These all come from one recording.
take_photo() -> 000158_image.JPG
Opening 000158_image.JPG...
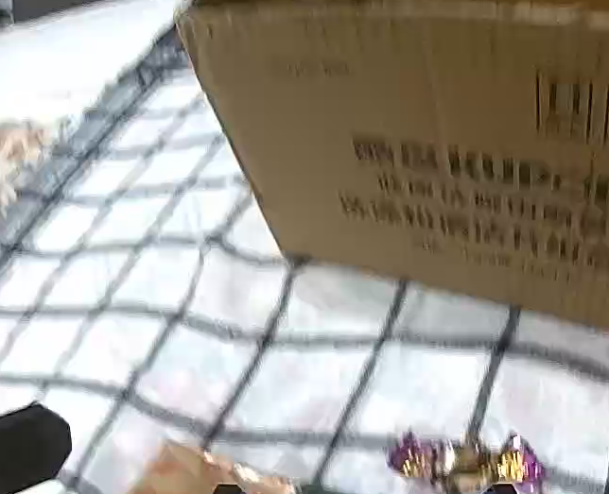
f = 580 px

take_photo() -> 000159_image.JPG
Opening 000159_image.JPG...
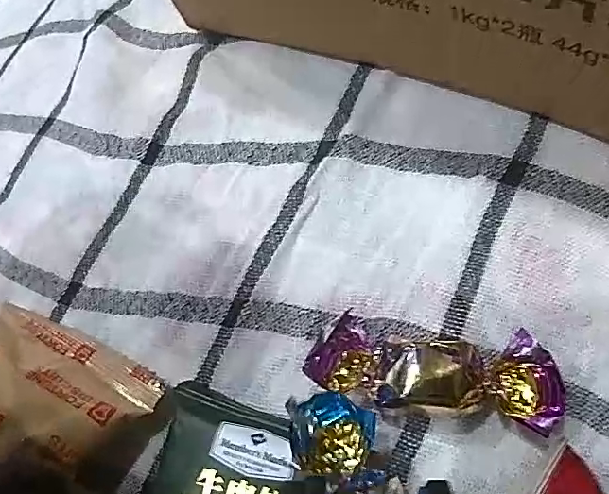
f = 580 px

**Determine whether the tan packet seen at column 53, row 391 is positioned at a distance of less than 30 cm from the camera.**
yes

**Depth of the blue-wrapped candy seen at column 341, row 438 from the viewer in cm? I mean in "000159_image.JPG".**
11.8 cm from the camera.

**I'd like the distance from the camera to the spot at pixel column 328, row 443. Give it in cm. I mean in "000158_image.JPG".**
Approximately 23.8 cm.

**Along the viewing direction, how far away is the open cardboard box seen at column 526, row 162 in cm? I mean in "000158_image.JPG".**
Estimated at 18.5 cm.

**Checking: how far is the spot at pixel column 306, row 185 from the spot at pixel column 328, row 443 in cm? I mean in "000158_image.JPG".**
The distance is about 11.2 cm.

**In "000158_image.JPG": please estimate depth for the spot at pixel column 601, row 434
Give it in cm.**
The spot at pixel column 601, row 434 sits about 20.3 cm away.

